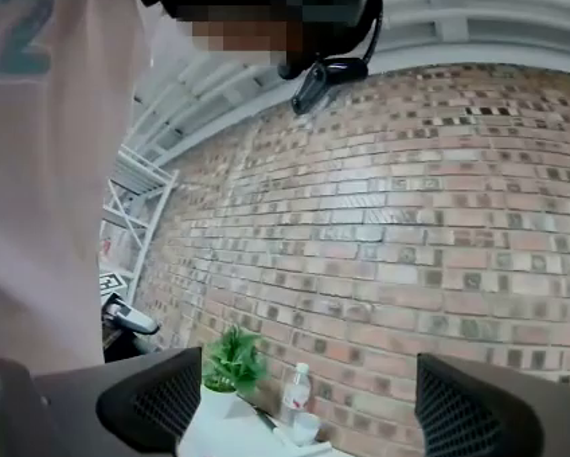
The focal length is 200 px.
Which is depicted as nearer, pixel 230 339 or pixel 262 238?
pixel 230 339

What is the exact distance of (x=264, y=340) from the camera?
62.6cm

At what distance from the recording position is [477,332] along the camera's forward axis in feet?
1.021

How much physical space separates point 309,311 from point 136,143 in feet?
10.774

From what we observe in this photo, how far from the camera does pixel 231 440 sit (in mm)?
340

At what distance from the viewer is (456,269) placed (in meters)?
0.399

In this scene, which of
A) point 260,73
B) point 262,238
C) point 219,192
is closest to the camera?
point 262,238

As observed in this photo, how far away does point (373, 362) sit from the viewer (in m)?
0.420

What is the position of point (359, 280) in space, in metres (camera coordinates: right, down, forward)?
(0.211, 0.145, 0.537)

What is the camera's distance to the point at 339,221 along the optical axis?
0.654m

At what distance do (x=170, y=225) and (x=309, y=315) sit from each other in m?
1.370

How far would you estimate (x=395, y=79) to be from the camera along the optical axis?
79.2 cm

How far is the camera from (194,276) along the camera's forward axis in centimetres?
102.0

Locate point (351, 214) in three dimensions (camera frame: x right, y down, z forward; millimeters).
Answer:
(214, -49, 639)

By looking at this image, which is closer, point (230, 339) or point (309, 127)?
point (230, 339)

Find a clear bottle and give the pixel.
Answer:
[296, 390]

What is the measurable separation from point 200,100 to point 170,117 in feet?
1.788

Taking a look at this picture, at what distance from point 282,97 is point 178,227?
1141 millimetres
